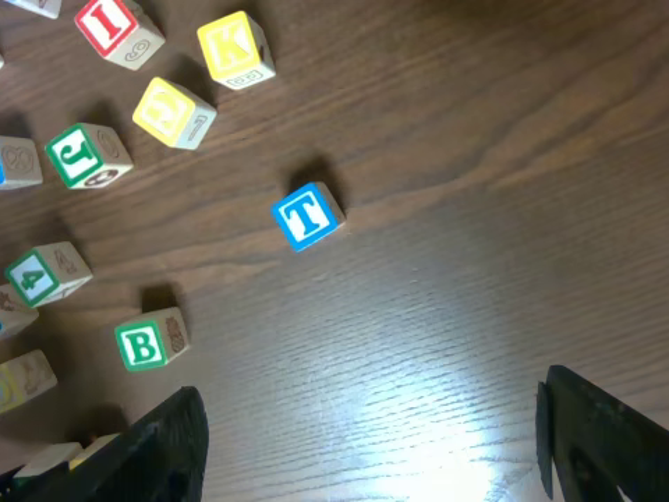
Q: If the image were rotated by two quarter turns, would the pale block at [152, 335] sit on the right or left?
A: right
Q: To slide the pale block at [152, 335] toward the centre of the photo, which side of it should I push, left or right?
A: left
Q: If one sentence says the yellow-faced cube at [174, 113] is not left of centre and another says the yellow-faced cube at [174, 113] is not right of centre, which sentence is wrong, the first or the second?
A: the first
